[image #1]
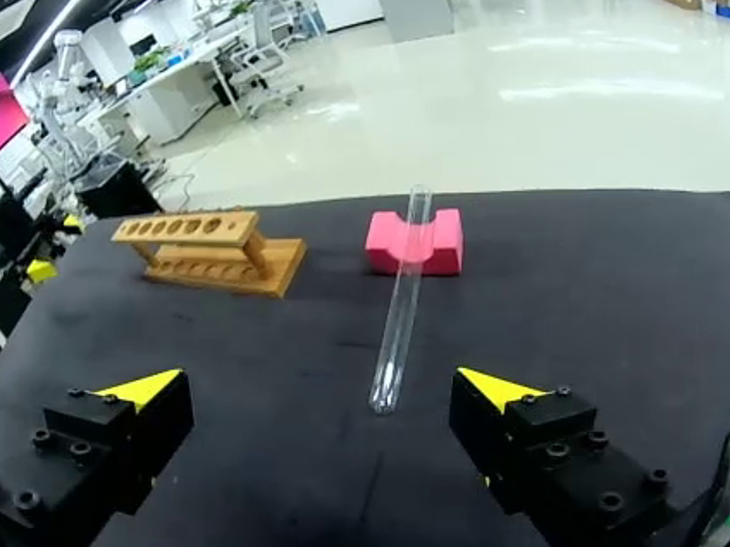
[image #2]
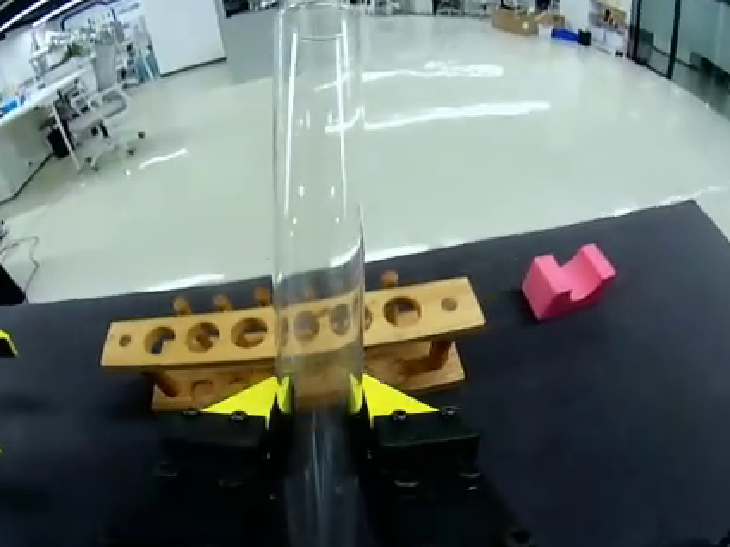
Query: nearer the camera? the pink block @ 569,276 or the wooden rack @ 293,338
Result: the wooden rack
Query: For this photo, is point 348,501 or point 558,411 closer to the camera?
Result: point 348,501
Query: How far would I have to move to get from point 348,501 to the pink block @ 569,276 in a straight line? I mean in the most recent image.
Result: about 0.9 feet
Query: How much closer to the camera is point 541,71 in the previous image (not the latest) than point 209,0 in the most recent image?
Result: 3.7 feet
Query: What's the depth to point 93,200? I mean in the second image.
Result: about 6.2 feet
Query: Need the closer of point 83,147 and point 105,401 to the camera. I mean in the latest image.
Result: point 105,401
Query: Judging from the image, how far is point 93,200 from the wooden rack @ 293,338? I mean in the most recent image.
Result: about 8.5 feet
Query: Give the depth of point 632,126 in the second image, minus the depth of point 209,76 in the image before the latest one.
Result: -3.0 feet
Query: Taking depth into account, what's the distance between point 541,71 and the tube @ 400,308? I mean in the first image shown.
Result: about 8.7 feet
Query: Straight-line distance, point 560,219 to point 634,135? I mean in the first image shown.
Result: about 6.1 feet
